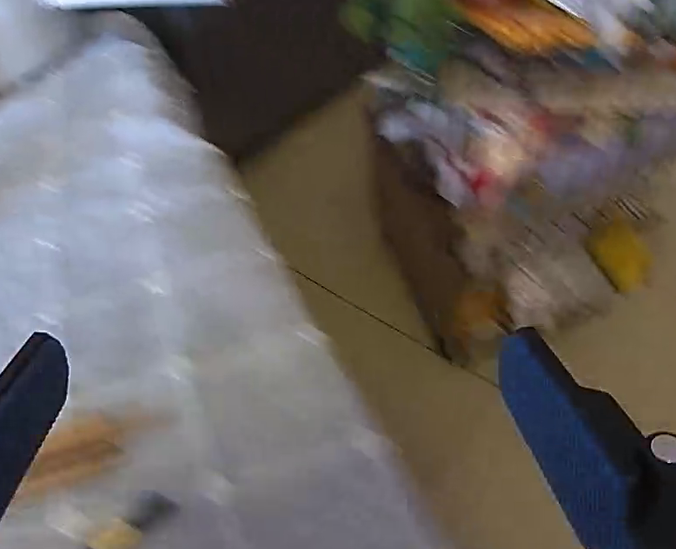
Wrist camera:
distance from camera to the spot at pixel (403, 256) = 68.7 cm
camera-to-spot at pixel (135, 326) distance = 29.5 cm
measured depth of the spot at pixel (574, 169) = 42.1 cm
